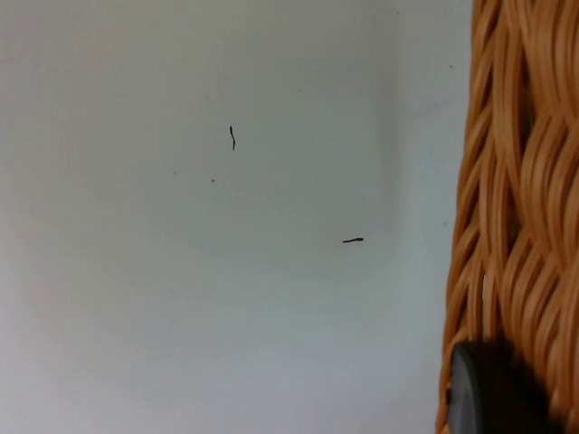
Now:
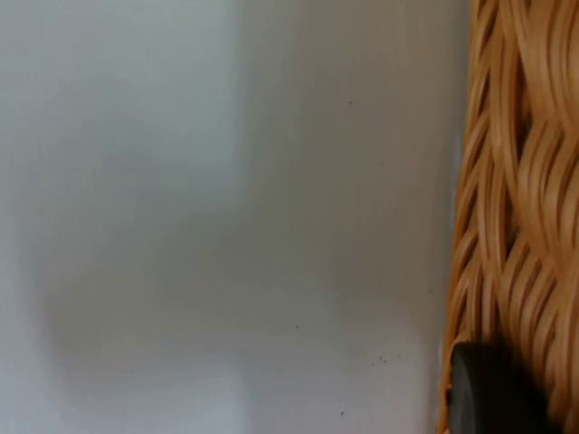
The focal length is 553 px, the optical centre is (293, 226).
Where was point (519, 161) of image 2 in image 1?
moved
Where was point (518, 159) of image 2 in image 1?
moved
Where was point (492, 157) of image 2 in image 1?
moved
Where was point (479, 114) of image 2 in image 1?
moved
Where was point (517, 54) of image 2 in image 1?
moved
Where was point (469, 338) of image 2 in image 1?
on the gripper
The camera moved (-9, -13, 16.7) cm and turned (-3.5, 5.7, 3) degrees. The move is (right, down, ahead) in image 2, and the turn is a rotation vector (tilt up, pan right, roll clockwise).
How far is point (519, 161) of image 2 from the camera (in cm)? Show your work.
In image 1: it moved, so can't triangulate
Estimated depth ≈ 11.0 cm
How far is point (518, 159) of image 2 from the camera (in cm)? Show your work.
In image 1: it moved, so can't triangulate
Estimated depth ≈ 11.1 cm
